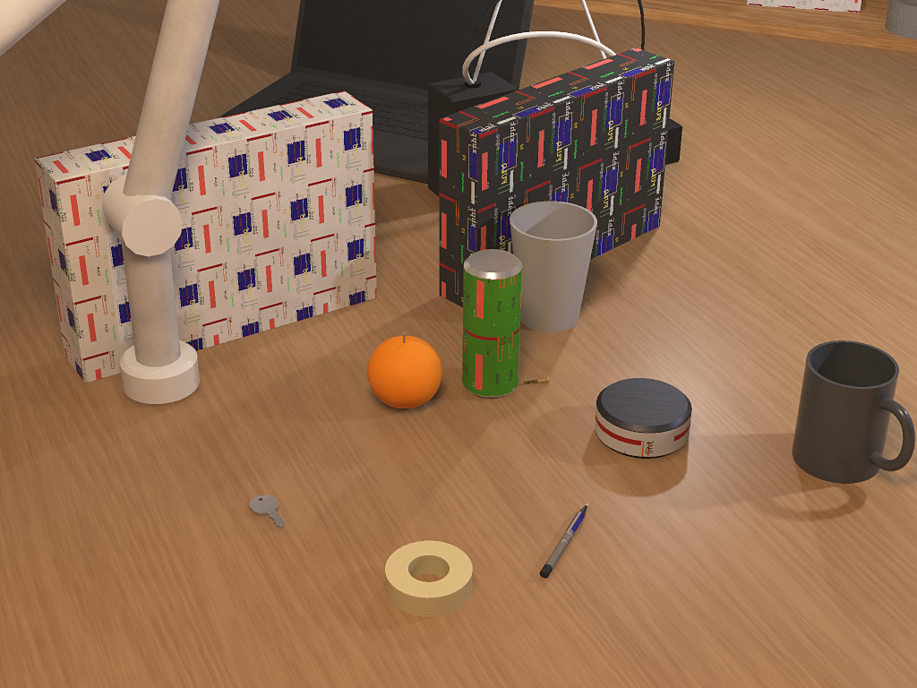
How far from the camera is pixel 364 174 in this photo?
4.750 feet

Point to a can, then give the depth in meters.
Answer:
(643,417), 1.281 meters

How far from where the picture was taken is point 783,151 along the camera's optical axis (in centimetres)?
185.7

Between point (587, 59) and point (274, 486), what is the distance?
1089 mm

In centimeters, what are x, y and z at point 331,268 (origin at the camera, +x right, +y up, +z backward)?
(-12.8, 7.6, -147.8)

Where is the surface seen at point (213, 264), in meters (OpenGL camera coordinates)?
(-0.235, 0.076, -1.401)

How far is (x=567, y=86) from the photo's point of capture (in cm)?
150.4

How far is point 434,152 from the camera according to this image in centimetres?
171.2

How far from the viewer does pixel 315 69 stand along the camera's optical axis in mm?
2034

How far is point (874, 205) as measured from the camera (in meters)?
1.726

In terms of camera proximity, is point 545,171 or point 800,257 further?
point 800,257

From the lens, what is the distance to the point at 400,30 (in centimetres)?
197.6

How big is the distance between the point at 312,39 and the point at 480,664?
46.59 inches

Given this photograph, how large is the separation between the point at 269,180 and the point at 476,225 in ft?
0.687

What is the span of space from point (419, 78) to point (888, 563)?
3.423 ft

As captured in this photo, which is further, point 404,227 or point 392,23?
point 392,23

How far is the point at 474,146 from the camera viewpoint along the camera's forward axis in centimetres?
140.7

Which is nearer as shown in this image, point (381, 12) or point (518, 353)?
point (518, 353)
